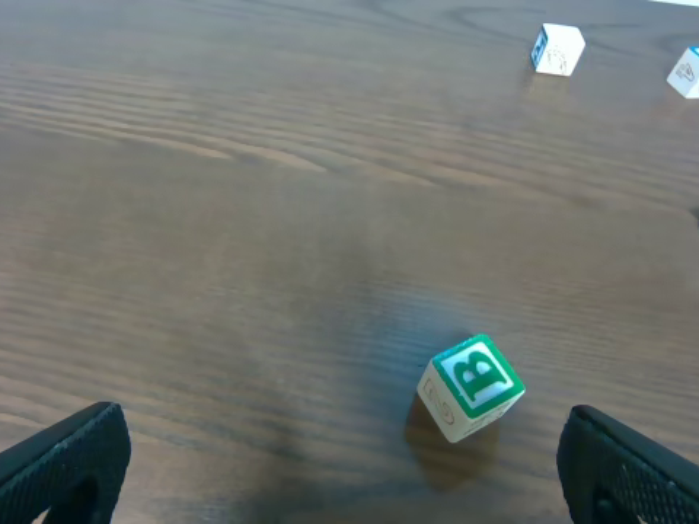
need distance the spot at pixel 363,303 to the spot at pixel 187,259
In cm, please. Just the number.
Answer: 9.7
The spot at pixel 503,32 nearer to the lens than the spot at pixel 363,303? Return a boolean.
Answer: False
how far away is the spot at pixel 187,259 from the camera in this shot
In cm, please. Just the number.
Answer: 25.3
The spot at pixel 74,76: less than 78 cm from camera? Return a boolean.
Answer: True
